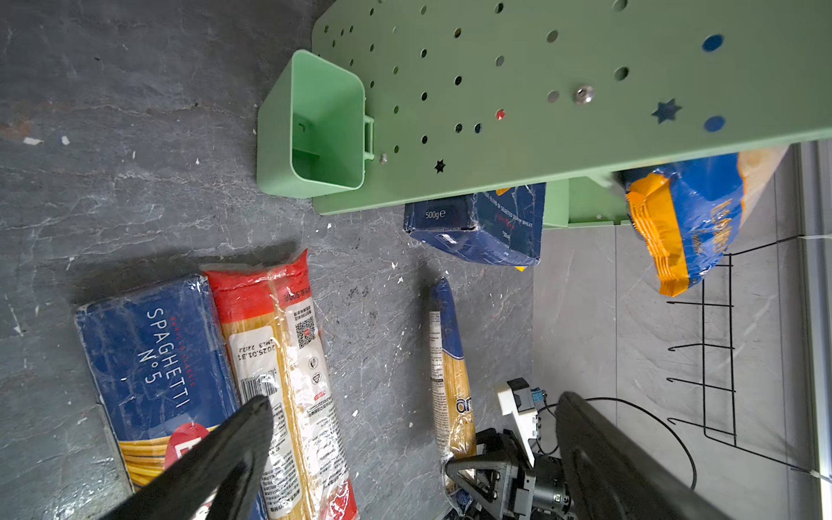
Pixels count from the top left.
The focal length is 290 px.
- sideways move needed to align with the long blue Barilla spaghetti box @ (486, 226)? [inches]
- For the fingers to line up with the long blue Barilla spaghetti box @ (486, 226), the hand should shift 2.2 in right.
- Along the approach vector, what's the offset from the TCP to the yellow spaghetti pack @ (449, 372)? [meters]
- Along the gripper's pointing direction, the yellow spaghetti pack @ (449, 372) lies ahead of the fingertips by 0.219 m.
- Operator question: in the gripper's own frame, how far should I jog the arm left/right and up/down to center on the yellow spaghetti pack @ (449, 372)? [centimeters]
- To center the yellow spaghetti pack @ (449, 372) on the tool axis, the gripper moves 4.8 cm right and 23.2 cm down.
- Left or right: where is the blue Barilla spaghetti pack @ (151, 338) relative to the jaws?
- Compared with the jaws, the blue Barilla spaghetti pack @ (151, 338) is off to the left.
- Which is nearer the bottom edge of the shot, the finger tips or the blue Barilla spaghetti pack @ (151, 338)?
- The finger tips are closer to the bottom edge than the blue Barilla spaghetti pack @ (151, 338).
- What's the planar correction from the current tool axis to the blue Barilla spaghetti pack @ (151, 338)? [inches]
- To line the gripper up with the blue Barilla spaghetti pack @ (151, 338) in its own frame, it should move 7.1 in left and 2.2 in down.
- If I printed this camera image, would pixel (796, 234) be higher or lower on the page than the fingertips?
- Pixel (796, 234) is higher in the camera image.
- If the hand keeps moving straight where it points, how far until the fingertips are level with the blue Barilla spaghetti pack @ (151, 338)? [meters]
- Along the gripper's pointing direction, the blue Barilla spaghetti pack @ (151, 338) lies ahead of the fingertips by 0.094 m.
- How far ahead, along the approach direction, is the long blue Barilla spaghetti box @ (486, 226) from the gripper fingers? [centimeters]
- The approach depth from the fingertips to the long blue Barilla spaghetti box @ (486, 226) is about 14.2 cm.
